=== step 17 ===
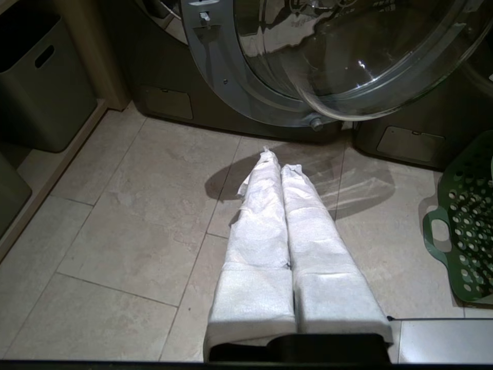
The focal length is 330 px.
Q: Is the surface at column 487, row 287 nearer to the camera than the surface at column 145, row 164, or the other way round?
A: surface at column 487, row 287
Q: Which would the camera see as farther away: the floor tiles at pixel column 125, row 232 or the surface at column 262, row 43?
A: floor tiles at pixel column 125, row 232
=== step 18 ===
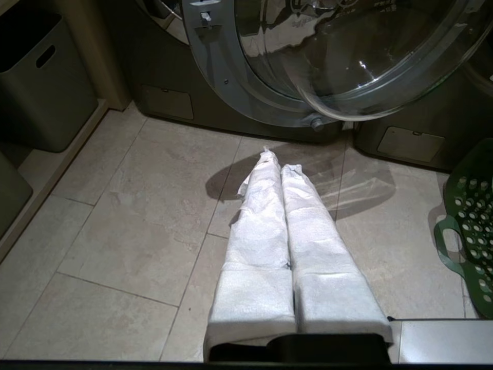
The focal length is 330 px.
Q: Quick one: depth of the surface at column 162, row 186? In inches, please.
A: 42.3
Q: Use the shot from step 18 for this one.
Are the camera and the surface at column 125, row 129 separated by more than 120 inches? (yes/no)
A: no
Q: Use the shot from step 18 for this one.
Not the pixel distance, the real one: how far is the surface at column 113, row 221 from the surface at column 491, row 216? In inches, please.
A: 41.9
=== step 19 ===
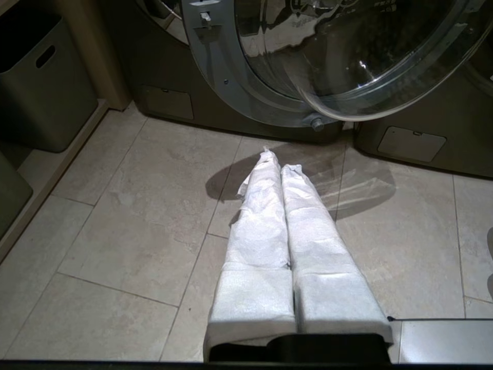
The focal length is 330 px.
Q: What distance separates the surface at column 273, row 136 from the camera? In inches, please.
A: 45.5
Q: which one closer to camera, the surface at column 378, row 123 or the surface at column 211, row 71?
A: surface at column 211, row 71
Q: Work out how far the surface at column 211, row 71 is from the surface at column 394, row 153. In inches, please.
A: 29.0
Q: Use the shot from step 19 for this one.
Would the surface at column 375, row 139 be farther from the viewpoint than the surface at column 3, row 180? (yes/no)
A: yes
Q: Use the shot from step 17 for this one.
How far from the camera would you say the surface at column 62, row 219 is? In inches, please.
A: 39.6
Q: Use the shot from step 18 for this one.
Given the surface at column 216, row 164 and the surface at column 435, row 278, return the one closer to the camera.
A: surface at column 435, row 278
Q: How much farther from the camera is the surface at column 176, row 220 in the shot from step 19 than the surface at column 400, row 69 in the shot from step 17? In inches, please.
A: 16.5
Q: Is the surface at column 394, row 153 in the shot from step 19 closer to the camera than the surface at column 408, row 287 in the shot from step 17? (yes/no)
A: no
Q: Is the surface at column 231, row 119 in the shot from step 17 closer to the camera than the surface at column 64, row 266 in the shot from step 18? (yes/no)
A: no
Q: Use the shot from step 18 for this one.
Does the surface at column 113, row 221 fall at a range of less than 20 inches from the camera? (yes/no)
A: no
